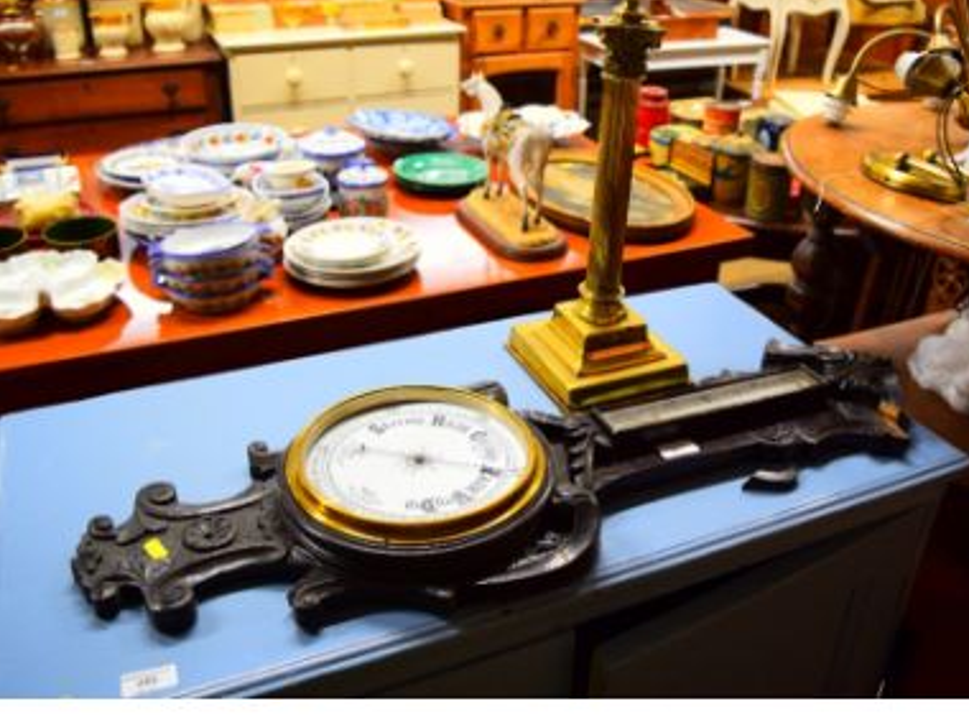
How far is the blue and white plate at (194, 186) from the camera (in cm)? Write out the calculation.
Endpoints: (143, 187), (235, 187)
Real size ≈ 17.4 cm
Size in the image = 235 - 143 = 92 px
Focal length ≈ 920 px
Distance = focal length * real size / size in the image = 920 * 17.4 / 92 = 174.0 cm
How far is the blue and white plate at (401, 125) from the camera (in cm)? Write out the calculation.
Endpoints: (348, 121), (455, 130)
Real size ≈ 27.4 cm
Size in the image = sqrt((455 - 348)^2 + (130 - 121)^2) = 107 px
Distance = focal length * real size / size in the image = 920 * 27.4 / 107 = 235.6 cm
